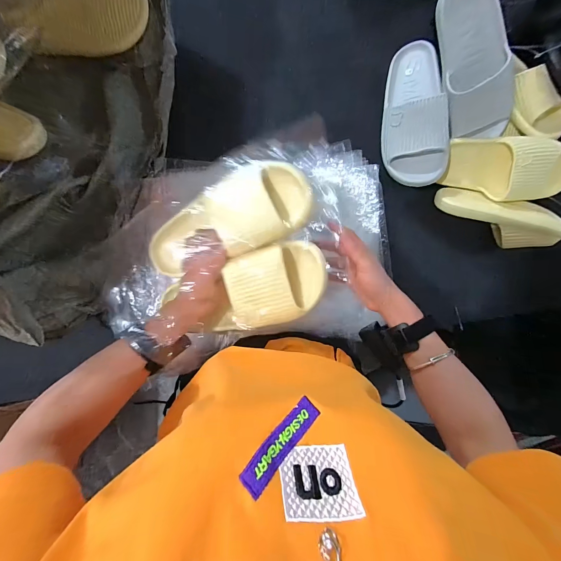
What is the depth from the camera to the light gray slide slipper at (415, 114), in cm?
53.7
